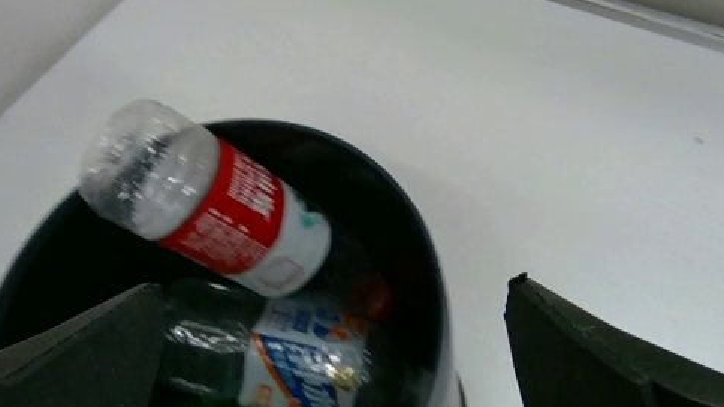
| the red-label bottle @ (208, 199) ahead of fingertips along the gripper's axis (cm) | 10.3 |
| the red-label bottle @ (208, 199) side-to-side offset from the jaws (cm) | left: 6.2 |
